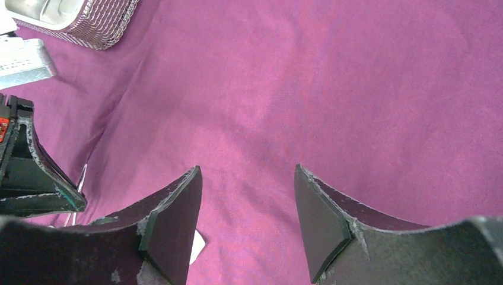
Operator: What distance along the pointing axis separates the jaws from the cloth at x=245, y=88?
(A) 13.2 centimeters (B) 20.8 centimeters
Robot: A
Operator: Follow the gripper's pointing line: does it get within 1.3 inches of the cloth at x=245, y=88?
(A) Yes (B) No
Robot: B
